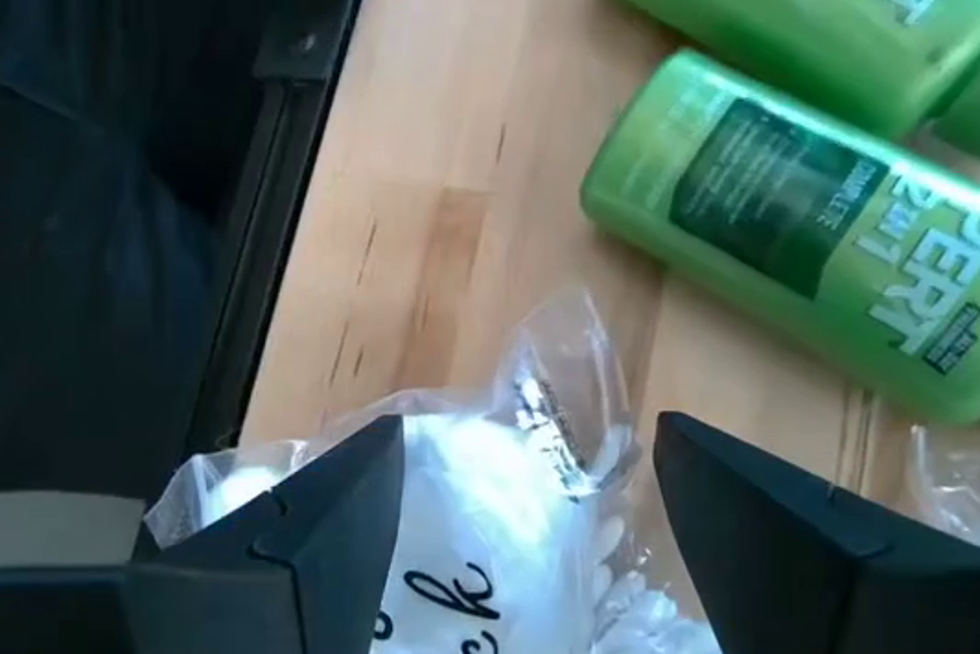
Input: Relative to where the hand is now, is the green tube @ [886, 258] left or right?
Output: right
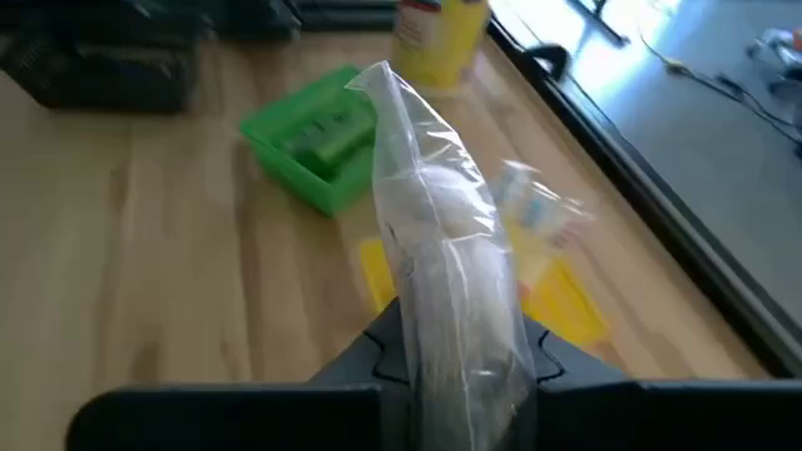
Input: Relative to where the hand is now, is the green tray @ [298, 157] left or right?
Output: left
